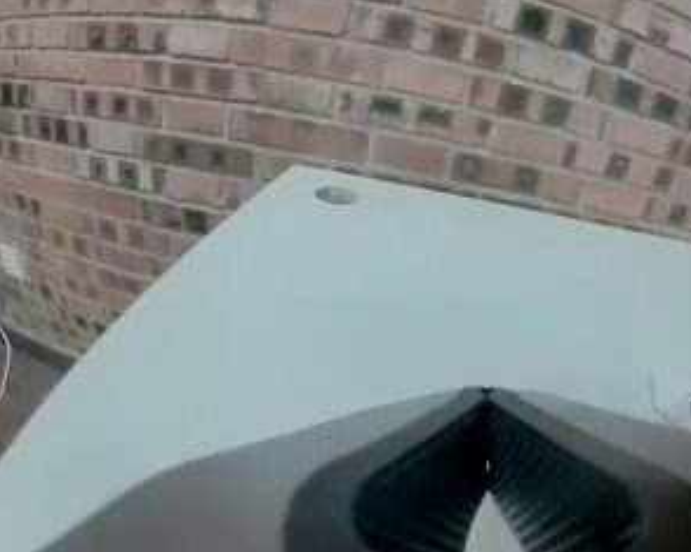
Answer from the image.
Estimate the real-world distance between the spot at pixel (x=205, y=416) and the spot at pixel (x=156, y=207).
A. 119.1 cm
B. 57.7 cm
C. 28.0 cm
B
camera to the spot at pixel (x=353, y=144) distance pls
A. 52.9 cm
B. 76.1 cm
A
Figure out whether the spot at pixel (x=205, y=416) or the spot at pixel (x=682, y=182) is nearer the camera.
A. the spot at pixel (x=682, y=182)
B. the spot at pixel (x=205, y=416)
B
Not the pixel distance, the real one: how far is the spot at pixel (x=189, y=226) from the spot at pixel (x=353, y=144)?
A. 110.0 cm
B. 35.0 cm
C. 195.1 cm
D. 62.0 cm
B
